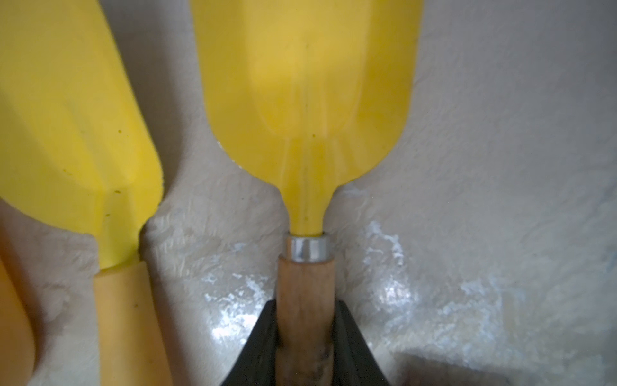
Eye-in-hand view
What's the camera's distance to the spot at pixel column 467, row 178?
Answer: around 9.0 cm
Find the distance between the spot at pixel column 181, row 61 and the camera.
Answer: around 9.2 cm
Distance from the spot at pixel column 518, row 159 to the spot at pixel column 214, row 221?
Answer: around 13.1 cm
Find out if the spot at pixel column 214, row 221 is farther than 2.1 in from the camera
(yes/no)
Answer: yes
